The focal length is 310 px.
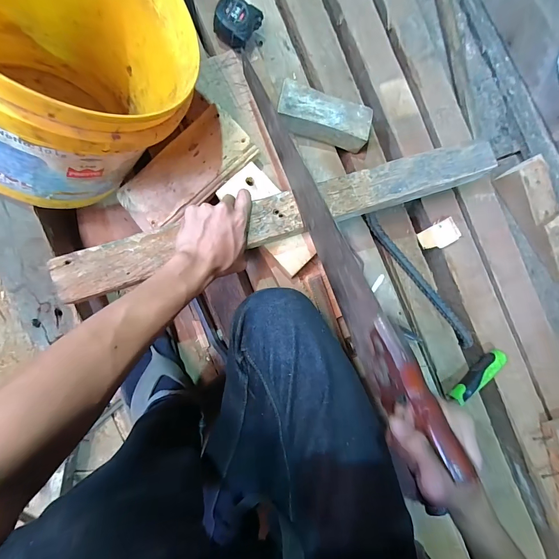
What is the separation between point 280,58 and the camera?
0.559 metres

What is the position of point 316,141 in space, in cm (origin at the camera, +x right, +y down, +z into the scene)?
(6.6, -24.6, 54.6)

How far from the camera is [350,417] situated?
0.383 metres

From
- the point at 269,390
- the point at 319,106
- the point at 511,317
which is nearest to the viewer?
the point at 269,390

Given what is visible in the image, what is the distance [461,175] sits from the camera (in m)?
0.459

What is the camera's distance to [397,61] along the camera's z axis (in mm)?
608

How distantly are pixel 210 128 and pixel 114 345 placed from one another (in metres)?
0.347

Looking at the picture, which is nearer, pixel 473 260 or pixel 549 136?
pixel 473 260

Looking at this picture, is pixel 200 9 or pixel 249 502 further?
pixel 200 9

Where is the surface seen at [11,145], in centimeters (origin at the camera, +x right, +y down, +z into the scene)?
(-27.3, -13.7, 31.3)

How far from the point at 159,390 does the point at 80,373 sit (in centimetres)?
30.1

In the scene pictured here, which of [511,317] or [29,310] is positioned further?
[511,317]

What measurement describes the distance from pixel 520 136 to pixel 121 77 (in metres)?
0.896

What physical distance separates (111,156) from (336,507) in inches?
18.77

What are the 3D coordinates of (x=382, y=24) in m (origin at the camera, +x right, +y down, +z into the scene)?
(0.205, -0.508, 0.610)

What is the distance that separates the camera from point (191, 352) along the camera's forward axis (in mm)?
601

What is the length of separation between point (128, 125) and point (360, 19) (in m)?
0.551

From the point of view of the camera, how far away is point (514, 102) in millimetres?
768

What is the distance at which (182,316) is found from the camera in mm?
604

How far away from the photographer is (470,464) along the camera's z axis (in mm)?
258

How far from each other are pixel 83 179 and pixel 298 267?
0.309m

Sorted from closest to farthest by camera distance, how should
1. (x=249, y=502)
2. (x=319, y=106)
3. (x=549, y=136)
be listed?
(x=249, y=502) < (x=319, y=106) < (x=549, y=136)

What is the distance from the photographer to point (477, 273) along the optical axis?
1.906ft
